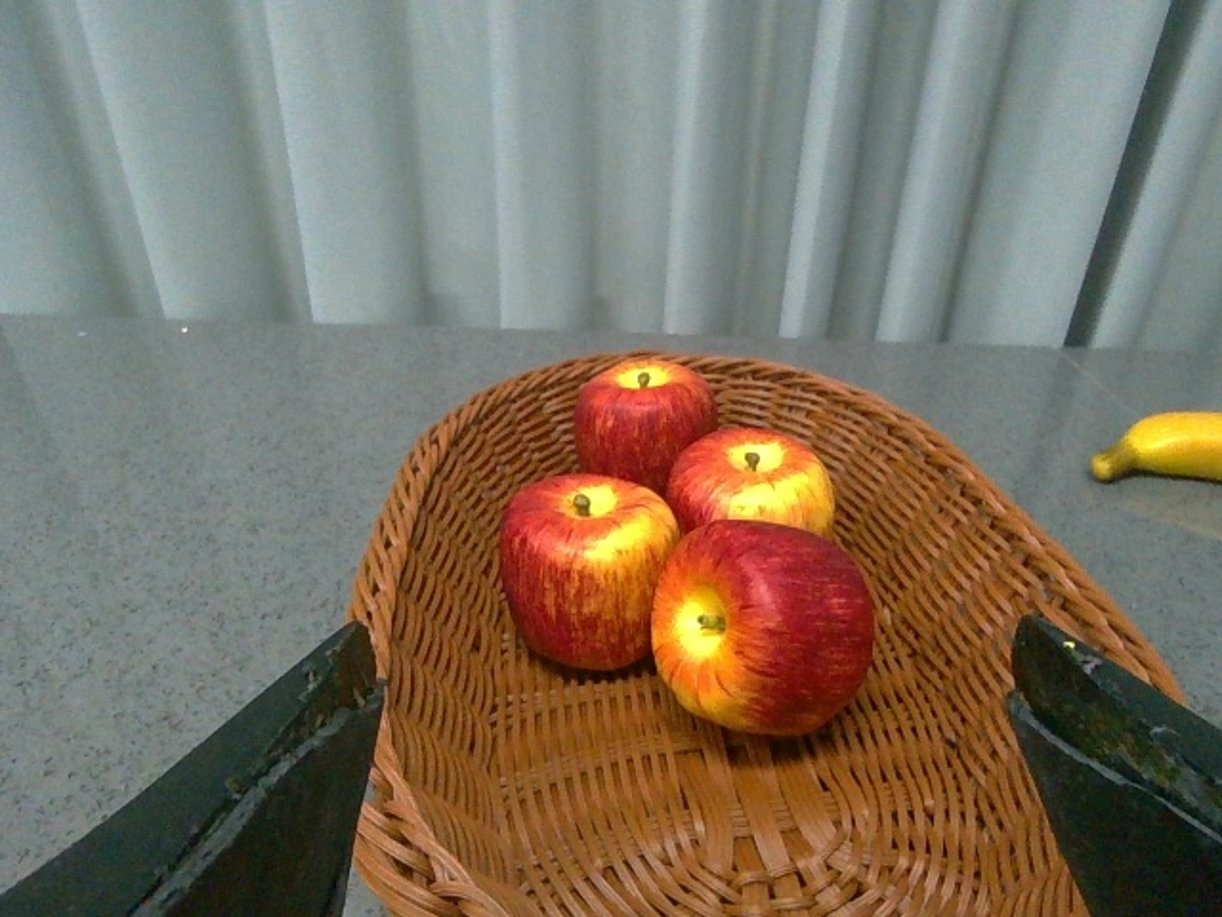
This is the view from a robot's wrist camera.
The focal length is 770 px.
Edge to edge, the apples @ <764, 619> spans 7.0 centimeters.
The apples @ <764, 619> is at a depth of 22.0 centimeters.
